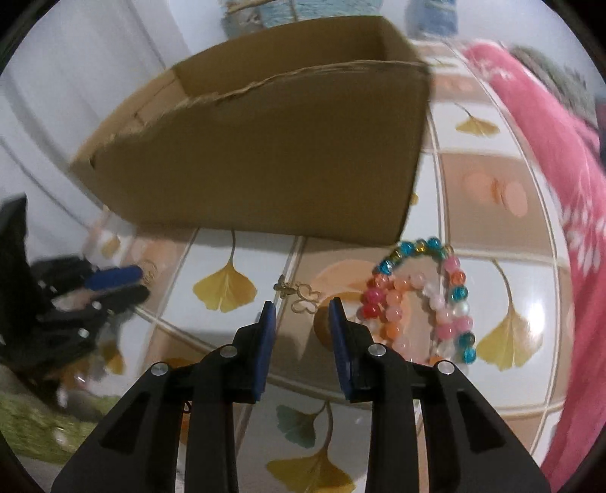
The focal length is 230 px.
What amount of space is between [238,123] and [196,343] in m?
0.138

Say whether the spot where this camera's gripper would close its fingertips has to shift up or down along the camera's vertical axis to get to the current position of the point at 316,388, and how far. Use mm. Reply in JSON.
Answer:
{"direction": "down", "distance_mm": 40}

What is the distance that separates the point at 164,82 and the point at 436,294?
15.50 inches

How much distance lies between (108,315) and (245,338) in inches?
5.33

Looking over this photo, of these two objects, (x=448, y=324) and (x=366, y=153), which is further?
(x=448, y=324)

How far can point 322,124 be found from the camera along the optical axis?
0.076m

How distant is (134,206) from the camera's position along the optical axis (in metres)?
0.177

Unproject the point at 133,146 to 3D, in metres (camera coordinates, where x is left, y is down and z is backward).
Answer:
(0.096, -0.060, -0.099)

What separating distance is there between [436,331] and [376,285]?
0.149ft

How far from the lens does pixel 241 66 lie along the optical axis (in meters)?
0.228

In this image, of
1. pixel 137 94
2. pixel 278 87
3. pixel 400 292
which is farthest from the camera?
pixel 137 94

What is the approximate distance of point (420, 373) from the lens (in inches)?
2.67

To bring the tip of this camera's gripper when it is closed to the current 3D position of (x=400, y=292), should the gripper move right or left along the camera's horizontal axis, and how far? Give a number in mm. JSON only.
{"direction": "right", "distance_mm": 56}

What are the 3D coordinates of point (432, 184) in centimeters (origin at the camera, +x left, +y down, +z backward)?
(-10.1, -5.0, -15.3)

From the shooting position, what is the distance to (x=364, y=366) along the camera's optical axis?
0.072 meters

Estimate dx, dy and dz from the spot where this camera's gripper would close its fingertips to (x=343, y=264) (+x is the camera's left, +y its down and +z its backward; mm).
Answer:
(-26, -28, -16)

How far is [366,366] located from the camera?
0.237ft

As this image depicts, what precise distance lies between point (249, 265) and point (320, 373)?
0.284ft

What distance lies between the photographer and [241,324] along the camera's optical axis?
14.1 centimetres

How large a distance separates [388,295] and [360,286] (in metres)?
0.019

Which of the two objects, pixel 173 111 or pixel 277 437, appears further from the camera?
pixel 277 437

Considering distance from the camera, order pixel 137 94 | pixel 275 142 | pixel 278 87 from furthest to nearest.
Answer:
pixel 137 94, pixel 275 142, pixel 278 87

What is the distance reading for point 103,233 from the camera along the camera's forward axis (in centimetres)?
24.0

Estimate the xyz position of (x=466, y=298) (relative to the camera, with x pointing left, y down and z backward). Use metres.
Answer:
(-0.095, 0.027, -0.107)

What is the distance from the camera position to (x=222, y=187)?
126mm

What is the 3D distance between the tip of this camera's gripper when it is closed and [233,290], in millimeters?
54

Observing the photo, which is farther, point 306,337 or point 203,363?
point 306,337
